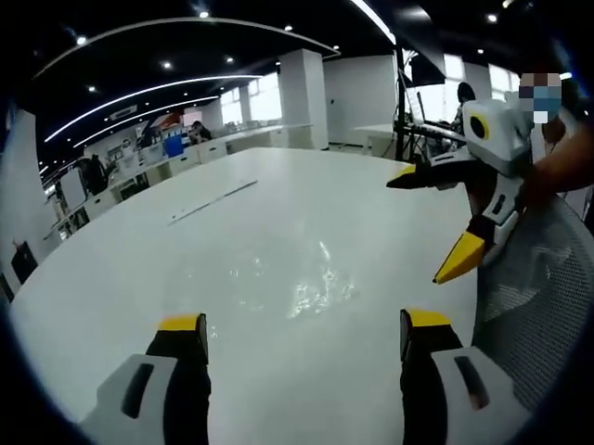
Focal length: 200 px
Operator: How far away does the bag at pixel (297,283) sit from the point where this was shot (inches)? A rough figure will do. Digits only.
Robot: 9
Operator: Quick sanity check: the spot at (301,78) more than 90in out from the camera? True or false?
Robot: True
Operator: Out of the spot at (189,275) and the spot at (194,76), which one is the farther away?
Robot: spot at (194,76)
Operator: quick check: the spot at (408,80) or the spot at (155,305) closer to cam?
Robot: spot at (155,305)
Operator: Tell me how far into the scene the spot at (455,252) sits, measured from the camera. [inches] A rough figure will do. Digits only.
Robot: 4
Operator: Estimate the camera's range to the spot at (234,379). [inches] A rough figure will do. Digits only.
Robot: 5
